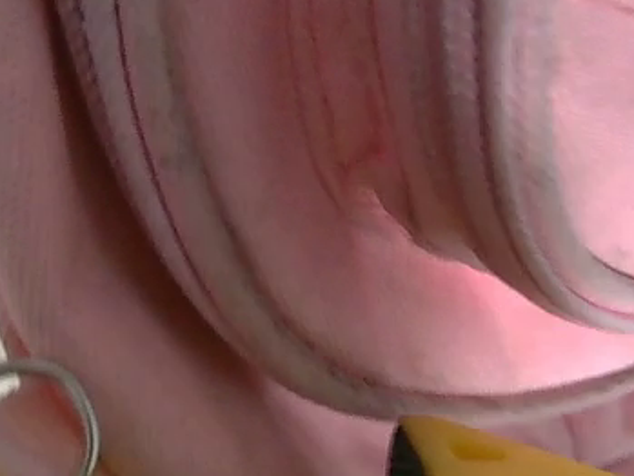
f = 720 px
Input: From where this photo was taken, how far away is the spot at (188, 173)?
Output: 0.076 m
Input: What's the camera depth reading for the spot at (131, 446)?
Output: 0.079 m
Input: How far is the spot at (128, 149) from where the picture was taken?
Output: 0.073 m
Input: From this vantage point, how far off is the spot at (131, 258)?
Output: 0.080 m
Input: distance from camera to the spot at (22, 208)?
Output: 0.070 m
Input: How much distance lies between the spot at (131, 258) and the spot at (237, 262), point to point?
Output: 0.012 m
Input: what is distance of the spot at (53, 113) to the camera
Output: 0.070 m
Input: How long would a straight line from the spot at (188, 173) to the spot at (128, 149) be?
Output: 0.007 m
